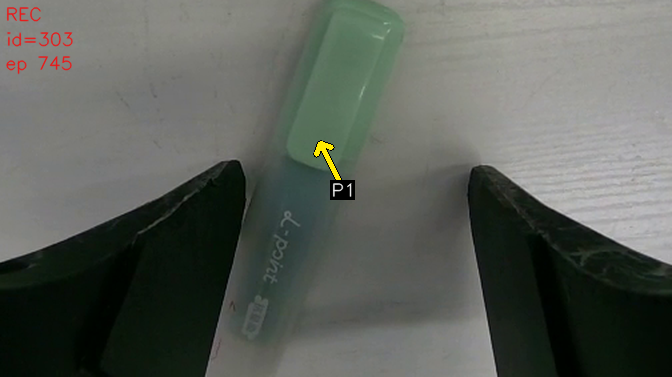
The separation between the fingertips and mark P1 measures 2 centimetres.
